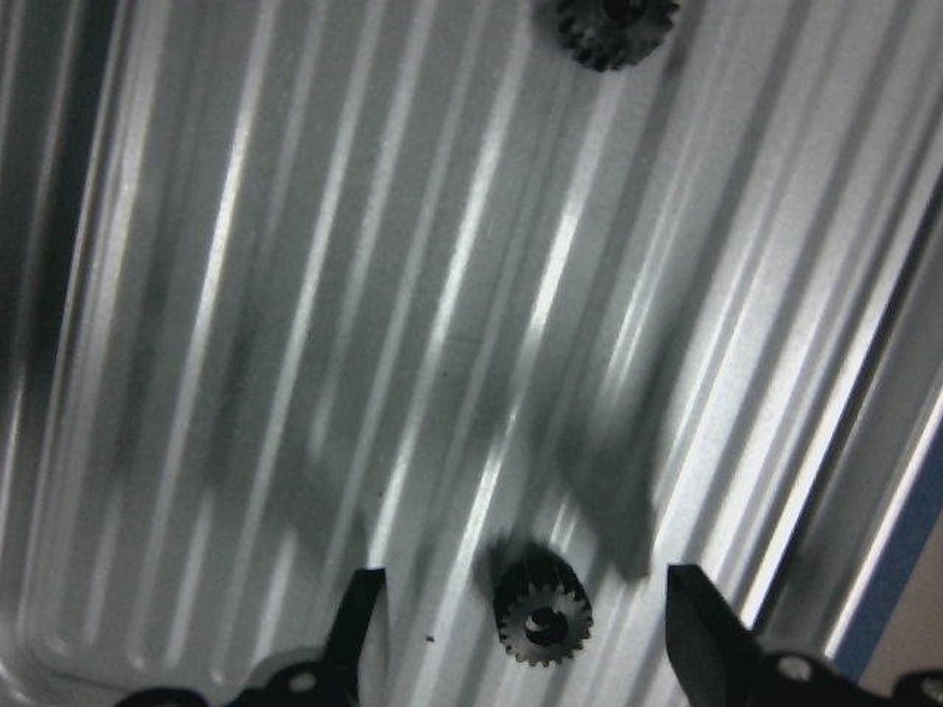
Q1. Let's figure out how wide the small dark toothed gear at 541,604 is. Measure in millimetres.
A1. 21 millimetres

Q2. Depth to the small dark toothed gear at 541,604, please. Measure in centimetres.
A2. 15.2 centimetres

